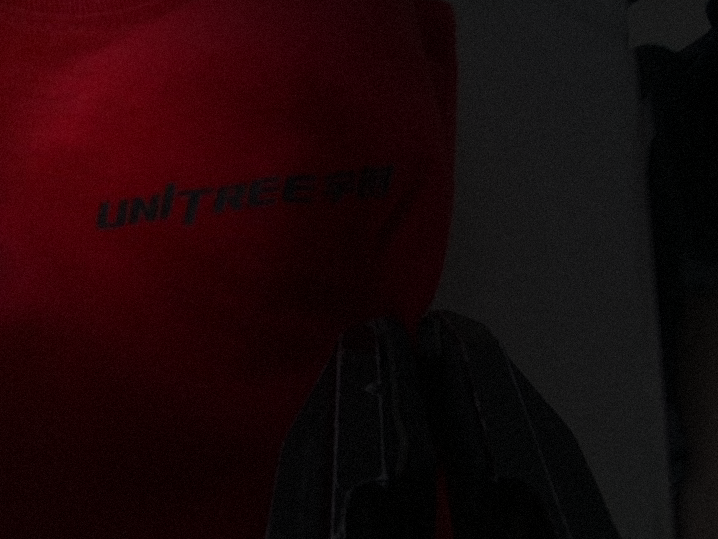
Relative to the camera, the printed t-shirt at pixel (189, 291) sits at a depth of 4.0 inches.
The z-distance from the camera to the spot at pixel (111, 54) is 4.3 inches.
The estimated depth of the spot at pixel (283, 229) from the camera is 4.1 inches.
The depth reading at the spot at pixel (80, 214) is 4.1 inches.
